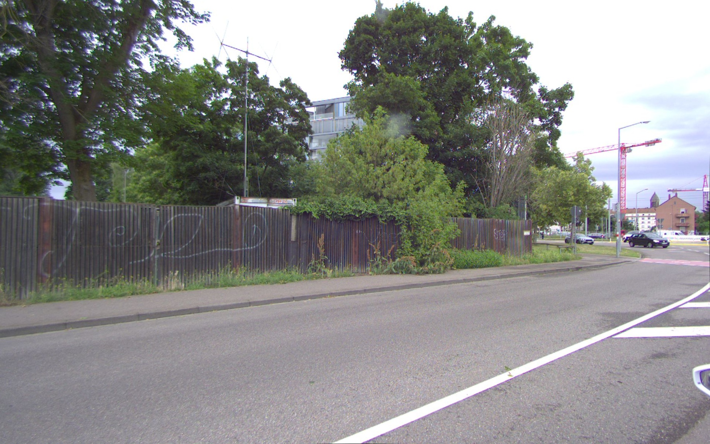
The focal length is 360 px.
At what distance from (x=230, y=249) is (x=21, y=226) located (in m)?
4.23

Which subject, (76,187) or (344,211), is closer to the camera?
(344,211)

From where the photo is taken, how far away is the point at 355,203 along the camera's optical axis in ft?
39.4

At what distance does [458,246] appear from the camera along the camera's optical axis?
15548 mm

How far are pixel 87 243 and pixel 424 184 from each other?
10734 millimetres

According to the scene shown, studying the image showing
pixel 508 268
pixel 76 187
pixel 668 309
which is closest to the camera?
pixel 668 309

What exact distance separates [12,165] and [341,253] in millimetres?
15051

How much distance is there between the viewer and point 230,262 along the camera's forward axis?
32.3 feet

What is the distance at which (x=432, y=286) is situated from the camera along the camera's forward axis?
9.97 m

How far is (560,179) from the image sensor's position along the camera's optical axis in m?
34.6

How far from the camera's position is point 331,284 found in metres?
9.46

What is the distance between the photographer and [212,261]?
9594mm

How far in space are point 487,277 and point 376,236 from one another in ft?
12.9

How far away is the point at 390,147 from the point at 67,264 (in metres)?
12.1

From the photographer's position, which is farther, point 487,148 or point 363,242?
point 487,148

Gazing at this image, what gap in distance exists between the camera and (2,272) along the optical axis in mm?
7214

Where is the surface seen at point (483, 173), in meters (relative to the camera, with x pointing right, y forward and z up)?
(6.86, 19.83, 2.66)

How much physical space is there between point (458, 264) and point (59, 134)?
17.4 meters

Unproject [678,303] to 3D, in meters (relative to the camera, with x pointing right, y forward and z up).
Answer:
(6.68, 7.58, -1.58)

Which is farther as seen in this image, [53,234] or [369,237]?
[369,237]

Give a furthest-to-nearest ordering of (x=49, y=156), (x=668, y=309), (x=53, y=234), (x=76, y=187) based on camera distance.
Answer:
(x=49, y=156) > (x=76, y=187) > (x=53, y=234) > (x=668, y=309)

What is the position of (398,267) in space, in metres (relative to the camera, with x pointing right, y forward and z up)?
(1.40, 12.50, -1.40)

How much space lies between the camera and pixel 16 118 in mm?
12842
